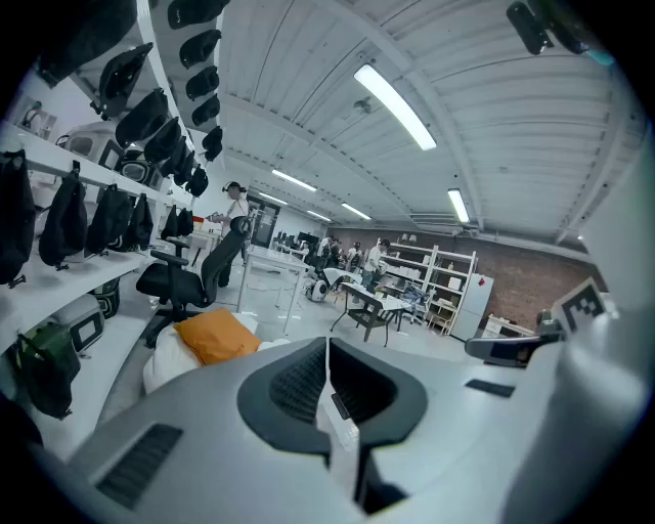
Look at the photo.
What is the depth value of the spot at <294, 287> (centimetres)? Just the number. 360.1
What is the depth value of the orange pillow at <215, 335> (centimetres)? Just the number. 69.8
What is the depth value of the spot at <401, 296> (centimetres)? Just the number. 261.2
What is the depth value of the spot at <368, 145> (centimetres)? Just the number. 226.4
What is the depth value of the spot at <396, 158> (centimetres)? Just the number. 232.3
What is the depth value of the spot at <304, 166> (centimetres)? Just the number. 359.7
